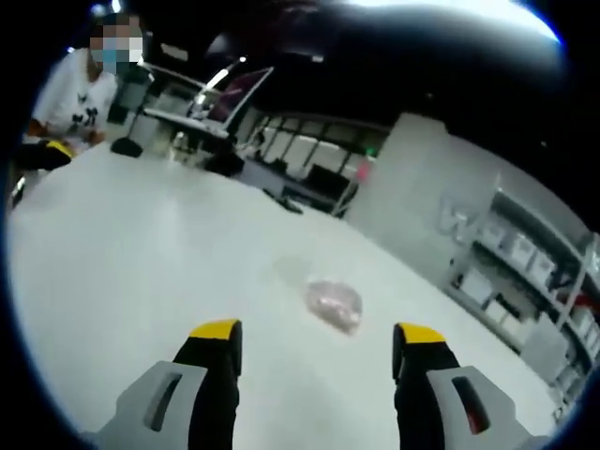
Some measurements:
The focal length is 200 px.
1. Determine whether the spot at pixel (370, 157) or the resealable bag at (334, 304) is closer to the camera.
The resealable bag at (334, 304).
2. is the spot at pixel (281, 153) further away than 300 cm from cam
Yes.
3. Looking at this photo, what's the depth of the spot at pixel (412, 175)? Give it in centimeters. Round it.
240 cm.
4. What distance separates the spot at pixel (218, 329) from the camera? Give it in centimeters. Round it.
8 cm.
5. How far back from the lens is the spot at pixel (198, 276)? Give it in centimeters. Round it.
16 cm.
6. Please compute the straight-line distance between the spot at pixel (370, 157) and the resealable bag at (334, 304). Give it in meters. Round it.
3.81 m.
